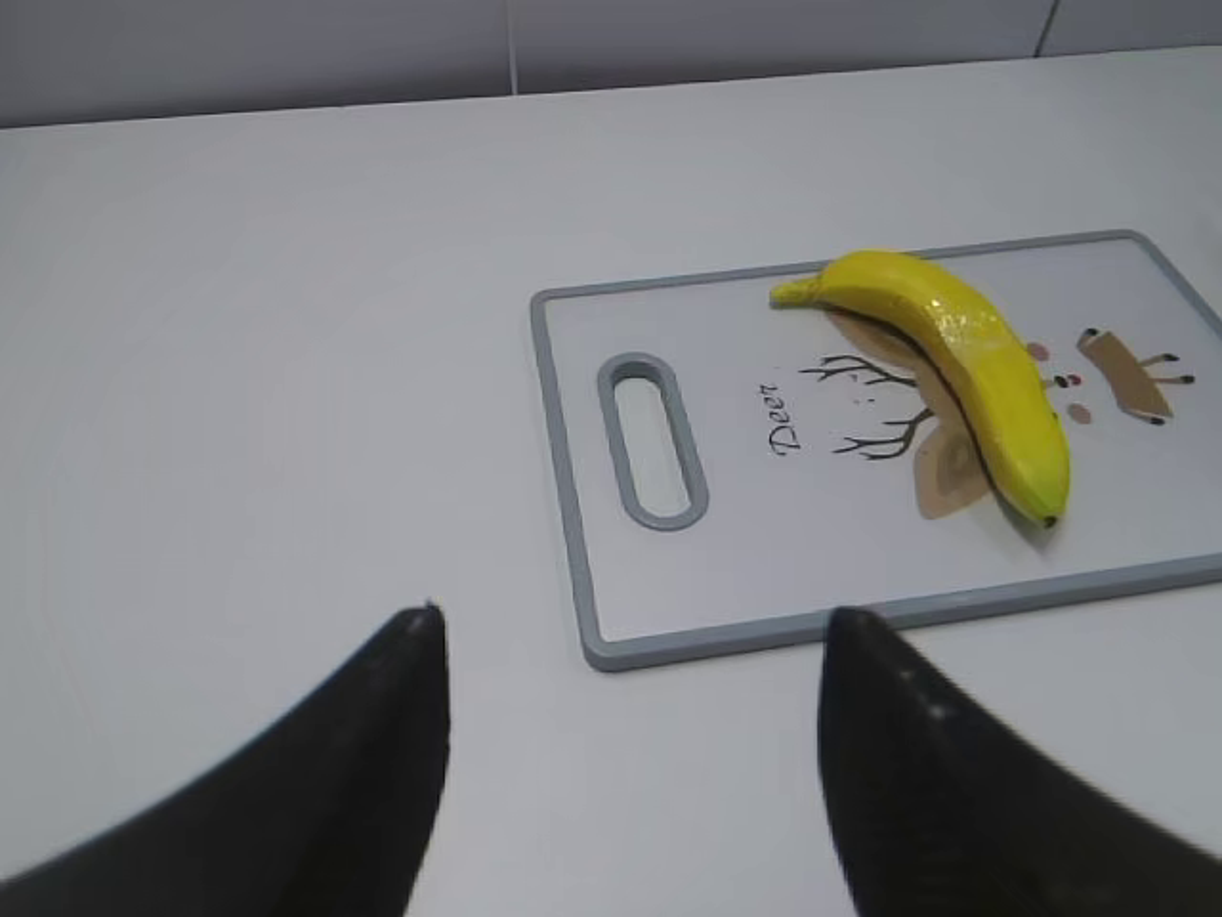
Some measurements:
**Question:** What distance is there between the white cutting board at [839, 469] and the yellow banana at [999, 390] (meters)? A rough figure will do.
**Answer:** about 0.08 m

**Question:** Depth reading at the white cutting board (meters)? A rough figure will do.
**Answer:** about 0.43 m

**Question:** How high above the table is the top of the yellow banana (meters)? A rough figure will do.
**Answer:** about 0.04 m

